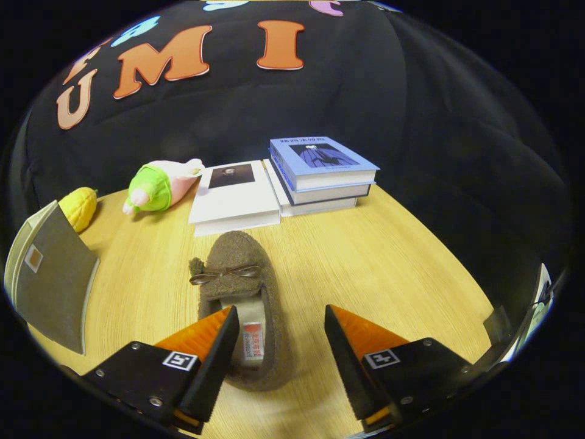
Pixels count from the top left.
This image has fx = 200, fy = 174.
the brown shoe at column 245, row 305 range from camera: 18.5 cm
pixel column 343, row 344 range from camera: 8.5 cm
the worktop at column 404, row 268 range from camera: 25.4 cm
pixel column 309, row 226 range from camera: 34.5 cm
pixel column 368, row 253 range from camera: 28.4 cm
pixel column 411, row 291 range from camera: 21.8 cm
